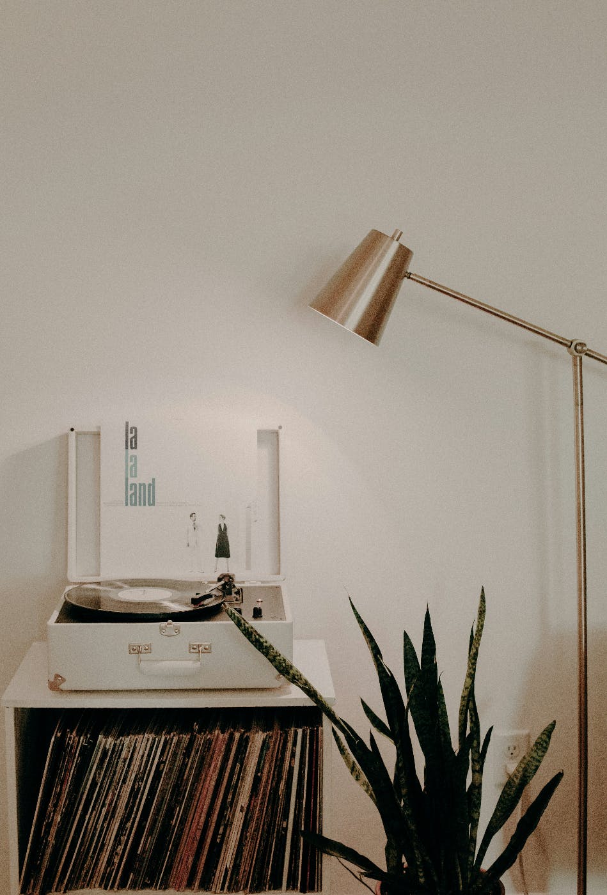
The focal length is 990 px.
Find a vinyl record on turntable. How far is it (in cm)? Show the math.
Location: (143, 599)
Opposite edges: (64, 598), (222, 599)
Apparent span = √((222 − 64)² + (599 − 598)²) = 158 px
True span ≈ 29.1 cm
Distance = focal length × true span ÷ apparent span = 990 × 29.1 ÷ 158 = 182.3 cm
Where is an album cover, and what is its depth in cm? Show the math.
Location: (176, 497)
Opposite edges: (134, 577), (208, 427)
Apparent span = √((208 − 134)² + (577 − 427)²) = 167 px
True span ≈ 34.9 cm
Distance = focal length × true span ÷ apparent span = 990 × 34.9 ÷ 167 = 206.9 cm
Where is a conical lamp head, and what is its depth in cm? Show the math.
Location: (366, 286)
Opposite edges: (342, 326), (398, 230)
Apparent span = √((398 − 342)² + (326 − 230)²) = 111 px
True span ≈ 21.6 cm
Distance = focal length × true span ÷ apparent span = 990 × 21.6 ÷ 111 = 192.6 cm
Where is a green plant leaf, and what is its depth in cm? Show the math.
Location: (394, 725)
Opposite edges: (350, 599), (416, 823)
Apparent span = √((416 − 350)² + (823 − 599)²) = 234 px
True span ≈ 40.7 cm
Distance = focal length × true span ÷ apparent span = 990 × 40.7 ÷ 234 = 172.2 cm
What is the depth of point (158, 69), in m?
2.076
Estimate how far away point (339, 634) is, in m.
2.157
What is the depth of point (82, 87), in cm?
206.8
